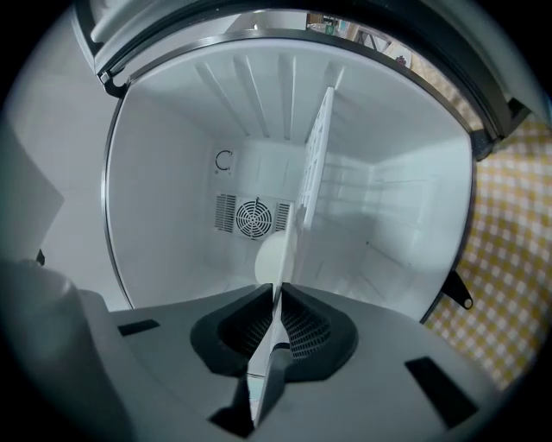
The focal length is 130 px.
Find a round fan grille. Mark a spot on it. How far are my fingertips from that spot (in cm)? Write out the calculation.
Where the fingertips would meet: at (267, 283), depth: about 10.7 cm
Round fan grille: at (254, 218), depth: about 28.4 cm
Ahead = object depth - fingertip depth = 28.4 - 10.7 = 17.7 cm
Right of the fingertips: about -4.1 cm
Down from the fingertips: about -5.9 cm
Straight-line distance = sqrt(ahead^2 + right^2 + down^2) = sqrt(17.7^2 + (-4.1)^2 + (-5.9)^2) = 19.1 cm
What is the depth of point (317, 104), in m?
0.116
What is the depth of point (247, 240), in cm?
30.3
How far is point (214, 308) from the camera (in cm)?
6.0
